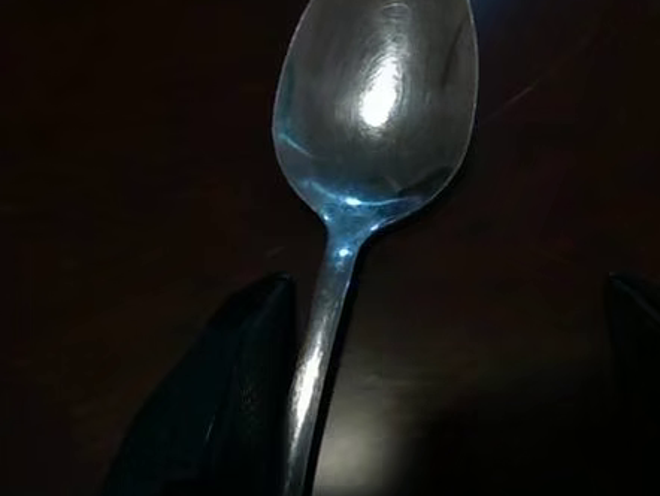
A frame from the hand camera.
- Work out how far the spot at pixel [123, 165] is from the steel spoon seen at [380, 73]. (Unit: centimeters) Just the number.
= 5.5
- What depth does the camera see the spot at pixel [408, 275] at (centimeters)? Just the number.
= 11.3
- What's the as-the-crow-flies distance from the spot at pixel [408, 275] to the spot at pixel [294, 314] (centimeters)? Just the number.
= 2.5
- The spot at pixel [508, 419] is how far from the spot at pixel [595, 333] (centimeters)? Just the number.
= 2.2
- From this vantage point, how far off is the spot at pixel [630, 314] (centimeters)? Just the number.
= 8.7
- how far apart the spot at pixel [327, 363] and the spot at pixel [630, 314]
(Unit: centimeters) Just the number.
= 4.8
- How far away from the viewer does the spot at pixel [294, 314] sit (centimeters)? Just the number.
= 10.0
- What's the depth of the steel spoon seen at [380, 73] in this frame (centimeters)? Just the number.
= 11.0
